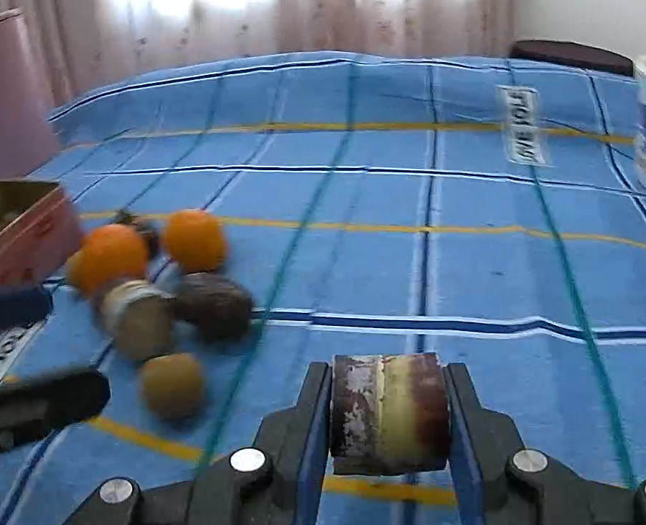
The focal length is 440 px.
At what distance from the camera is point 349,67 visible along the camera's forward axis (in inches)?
15.86

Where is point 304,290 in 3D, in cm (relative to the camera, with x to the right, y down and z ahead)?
(-0.9, 1.4, 22.3)

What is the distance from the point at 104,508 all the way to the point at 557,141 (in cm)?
38.4

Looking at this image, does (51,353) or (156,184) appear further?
(156,184)

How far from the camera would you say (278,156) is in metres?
0.36

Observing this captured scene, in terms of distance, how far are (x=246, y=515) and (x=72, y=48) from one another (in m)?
1.24

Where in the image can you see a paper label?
(525, 126)

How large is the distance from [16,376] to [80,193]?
226mm

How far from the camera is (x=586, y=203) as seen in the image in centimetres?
25.9

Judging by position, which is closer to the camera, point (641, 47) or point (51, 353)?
point (51, 353)

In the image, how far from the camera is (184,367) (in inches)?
6.54

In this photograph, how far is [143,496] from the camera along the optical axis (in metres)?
0.07

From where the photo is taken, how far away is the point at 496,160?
1.051 ft

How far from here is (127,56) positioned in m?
1.02

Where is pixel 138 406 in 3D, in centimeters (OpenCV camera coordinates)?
(-8.2, 6.2, 17.4)

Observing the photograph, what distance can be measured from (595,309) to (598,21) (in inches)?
94.32

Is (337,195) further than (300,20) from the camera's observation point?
No

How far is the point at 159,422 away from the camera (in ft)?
0.55
